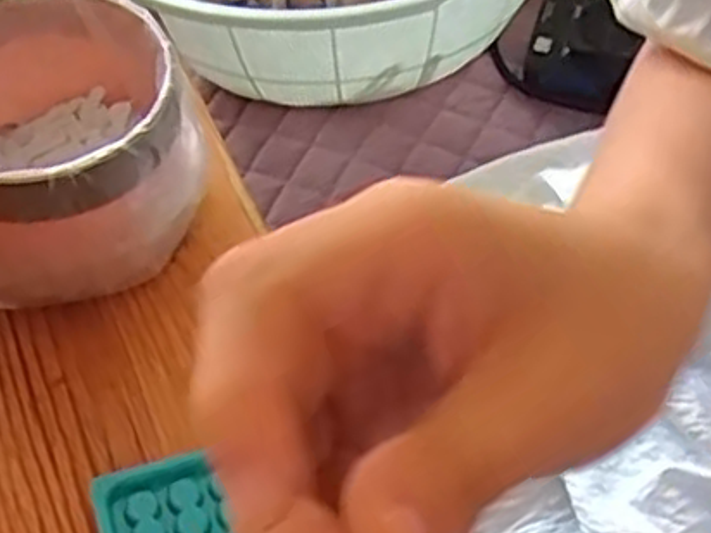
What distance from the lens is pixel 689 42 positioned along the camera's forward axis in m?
0.32

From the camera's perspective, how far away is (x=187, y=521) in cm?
36.5

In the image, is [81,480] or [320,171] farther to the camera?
[320,171]

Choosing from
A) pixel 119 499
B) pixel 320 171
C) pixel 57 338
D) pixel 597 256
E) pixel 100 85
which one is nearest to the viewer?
pixel 597 256

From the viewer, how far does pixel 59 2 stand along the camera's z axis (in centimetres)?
43.7

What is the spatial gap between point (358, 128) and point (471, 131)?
0.07 meters

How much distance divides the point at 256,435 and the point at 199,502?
0.23 meters

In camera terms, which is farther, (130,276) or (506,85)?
(506,85)

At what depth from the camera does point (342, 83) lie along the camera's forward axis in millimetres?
592

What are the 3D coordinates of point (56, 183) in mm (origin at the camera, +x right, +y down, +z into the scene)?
(-110, -31, 368)

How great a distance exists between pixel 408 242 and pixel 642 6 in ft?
0.65

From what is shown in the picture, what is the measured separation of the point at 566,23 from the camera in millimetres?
619

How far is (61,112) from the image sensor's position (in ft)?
1.53

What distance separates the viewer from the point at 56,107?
0.47 meters

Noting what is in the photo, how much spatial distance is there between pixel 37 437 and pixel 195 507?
0.07 m

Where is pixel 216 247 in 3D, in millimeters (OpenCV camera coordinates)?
(-63, -9, 457)

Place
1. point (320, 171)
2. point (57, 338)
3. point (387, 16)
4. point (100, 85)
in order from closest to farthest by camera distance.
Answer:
point (57, 338), point (100, 85), point (387, 16), point (320, 171)

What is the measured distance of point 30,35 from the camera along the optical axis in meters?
0.44

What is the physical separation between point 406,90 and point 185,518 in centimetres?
33.3

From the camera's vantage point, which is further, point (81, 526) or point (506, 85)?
point (506, 85)

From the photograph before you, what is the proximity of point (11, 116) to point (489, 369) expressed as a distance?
0.35m

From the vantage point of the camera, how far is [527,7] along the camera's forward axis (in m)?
0.63

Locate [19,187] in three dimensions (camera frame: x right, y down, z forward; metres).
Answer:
(-0.123, -0.029, 0.366)
